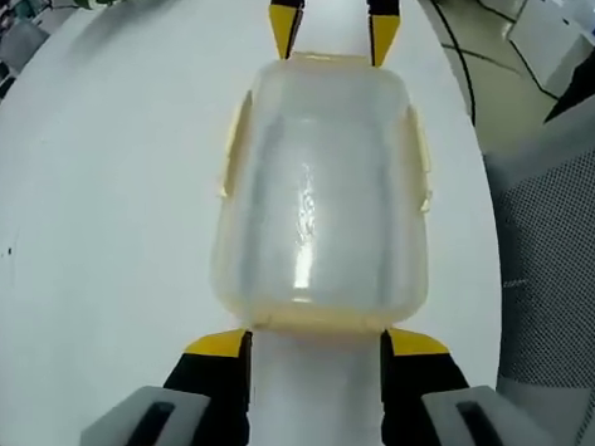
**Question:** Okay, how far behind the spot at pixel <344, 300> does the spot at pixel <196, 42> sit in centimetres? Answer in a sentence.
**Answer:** The spot at pixel <196, 42> sits 13.7cm further back.

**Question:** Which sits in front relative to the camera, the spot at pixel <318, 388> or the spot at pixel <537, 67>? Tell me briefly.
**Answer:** The spot at pixel <318, 388>.

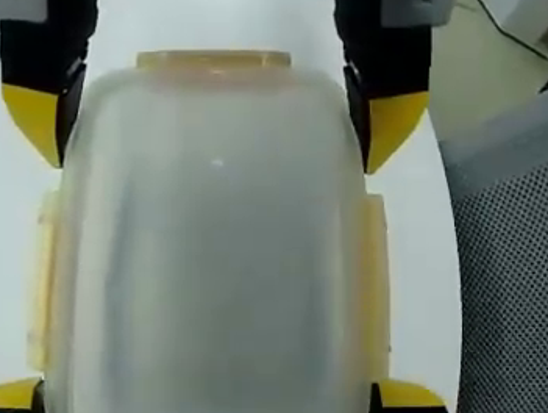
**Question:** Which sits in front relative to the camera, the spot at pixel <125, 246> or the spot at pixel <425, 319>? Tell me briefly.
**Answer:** The spot at pixel <125, 246>.

